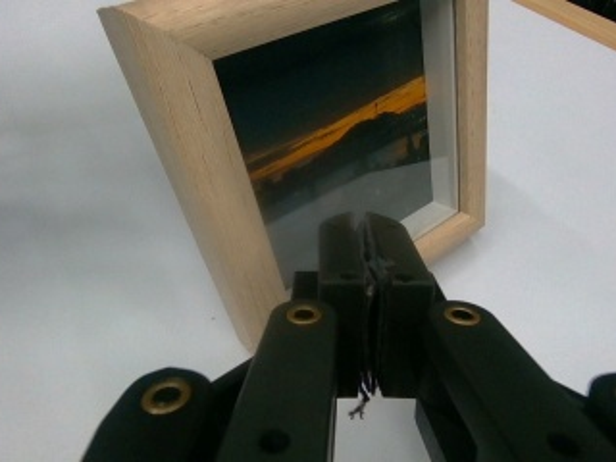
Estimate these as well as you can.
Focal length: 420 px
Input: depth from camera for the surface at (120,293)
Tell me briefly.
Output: The distance between the lens and the surface at (120,293) is 7.0 inches.
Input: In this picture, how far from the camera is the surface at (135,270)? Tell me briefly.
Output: The surface at (135,270) sits 7.2 inches from the camera.
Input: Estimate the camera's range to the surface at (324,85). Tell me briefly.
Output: The z-distance from the camera to the surface at (324,85) is 5.4 inches.
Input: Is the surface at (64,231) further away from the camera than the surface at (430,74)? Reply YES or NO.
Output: YES.
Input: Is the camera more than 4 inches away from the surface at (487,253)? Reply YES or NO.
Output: YES.
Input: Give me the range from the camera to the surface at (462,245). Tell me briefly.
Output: The surface at (462,245) sits 7.7 inches from the camera.
